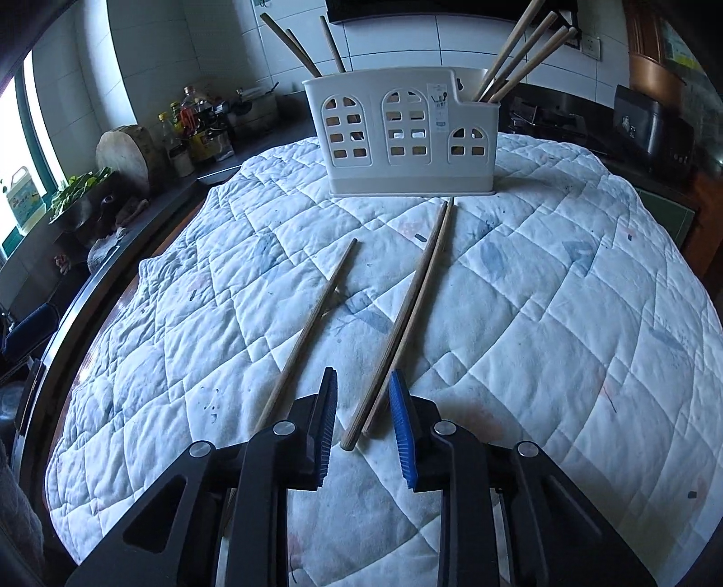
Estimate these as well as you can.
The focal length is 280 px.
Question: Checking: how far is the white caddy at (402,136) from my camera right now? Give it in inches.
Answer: 9.2 in.

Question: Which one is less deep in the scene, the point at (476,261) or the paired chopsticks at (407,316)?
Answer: The paired chopsticks at (407,316).

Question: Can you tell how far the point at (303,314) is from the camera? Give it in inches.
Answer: 7.7 in.

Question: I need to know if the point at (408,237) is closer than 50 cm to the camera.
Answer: Yes.

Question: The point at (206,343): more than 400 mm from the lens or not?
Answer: No.

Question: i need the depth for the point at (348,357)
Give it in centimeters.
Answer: 16.5 cm.

